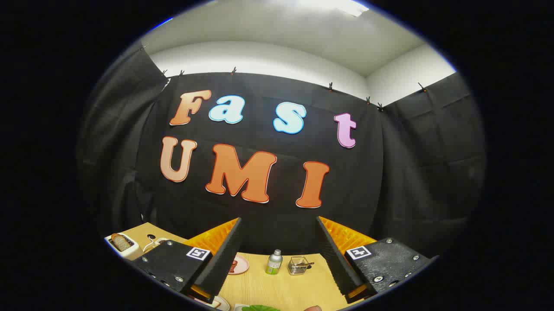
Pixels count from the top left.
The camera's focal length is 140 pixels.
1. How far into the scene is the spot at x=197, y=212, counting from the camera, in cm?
I'd say 71.4 cm.
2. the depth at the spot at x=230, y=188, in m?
Roughly 0.740 m.
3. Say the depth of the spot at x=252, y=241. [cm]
It's roughly 71.5 cm from the lens.
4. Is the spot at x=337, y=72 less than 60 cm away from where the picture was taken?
No
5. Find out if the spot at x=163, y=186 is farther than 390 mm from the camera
Yes
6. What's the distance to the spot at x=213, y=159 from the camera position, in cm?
The depth is 74.7 cm.
